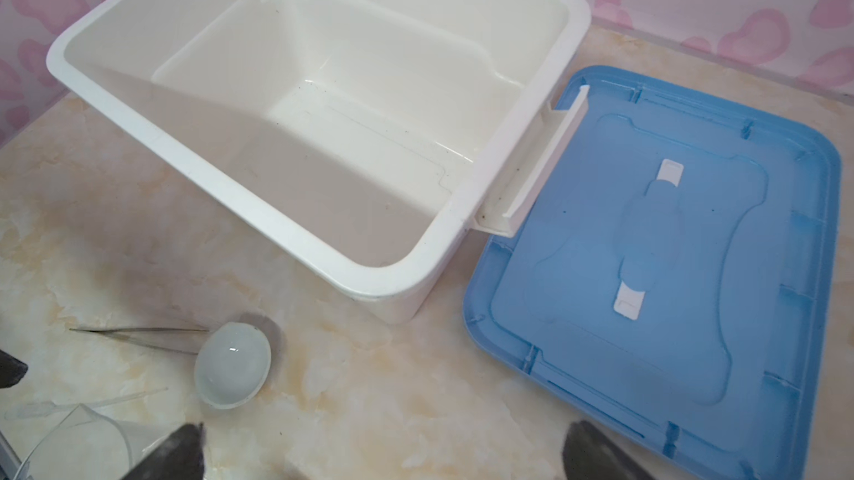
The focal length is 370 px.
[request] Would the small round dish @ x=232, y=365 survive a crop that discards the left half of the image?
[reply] No.
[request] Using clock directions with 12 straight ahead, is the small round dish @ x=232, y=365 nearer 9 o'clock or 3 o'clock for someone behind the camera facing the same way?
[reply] 9 o'clock.
